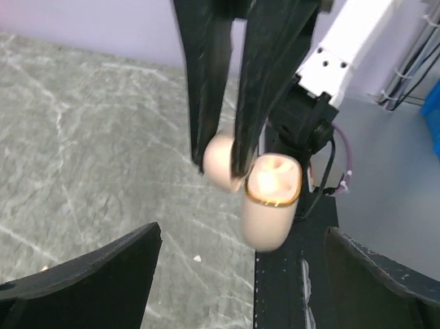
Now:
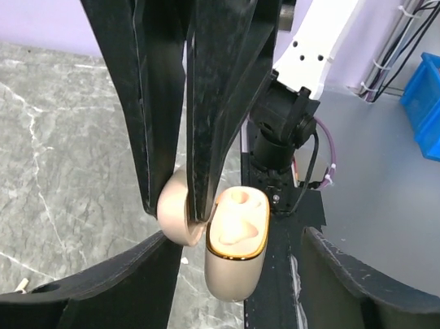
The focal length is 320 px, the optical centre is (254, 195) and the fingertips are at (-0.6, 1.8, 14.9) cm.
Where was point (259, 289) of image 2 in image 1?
[270, 292]
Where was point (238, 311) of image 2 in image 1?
[248, 311]
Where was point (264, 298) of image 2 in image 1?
[274, 300]
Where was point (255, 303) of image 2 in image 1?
[265, 304]
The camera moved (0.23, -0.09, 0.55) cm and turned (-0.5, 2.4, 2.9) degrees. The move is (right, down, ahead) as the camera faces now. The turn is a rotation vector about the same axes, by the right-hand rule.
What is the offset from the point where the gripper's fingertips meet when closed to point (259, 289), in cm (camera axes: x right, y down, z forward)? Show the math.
Same point in image 1: (270, 292)
Lens distortion: small
Corrected for the turn = (270, 292) rotated by (0.5, -2.4, -2.9) degrees = (261, 288)
Parallax in x = 261 - 259 = 2 px, too small to triangulate
Estimated depth: about 38.5 cm
Right of the camera = (x - centre x) * depth / focal length = (259 - 254) * 38.5 / 320 = 0.6 cm
Down from the camera = (y - centre y) * depth / focal length = (289 - 195) * 38.5 / 320 = 11.3 cm
Offset = (right, down, depth) - fingertips = (0.6, 11.3, 38.5) - (-0.6, 1.8, 14.9) = (1.2, 9.5, 23.6) cm
Would the fingertips close on that exact spot? no
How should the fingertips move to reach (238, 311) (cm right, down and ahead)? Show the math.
Same point in image 1: (248, 311)
Lens distortion: small
Corrected for the turn = (248, 311) rotated by (0.5, -2.4, -2.9) degrees = (240, 308)
Parallax in y = 308 - 311 = -3 px, too small to triangulate
Estimated depth: about 36.4 cm
Right of the camera = (x - centre x) * depth / focal length = (238 - 254) * 36.4 / 320 = -1.8 cm
Down from the camera = (y - centre y) * depth / focal length = (311 - 195) * 36.4 / 320 = 13.2 cm
Offset = (right, down, depth) - fingertips = (-1.8, 13.2, 36.4) - (-0.6, 1.8, 14.9) = (-1.2, 11.4, 21.5) cm
Would the fingertips close on that exact spot? no
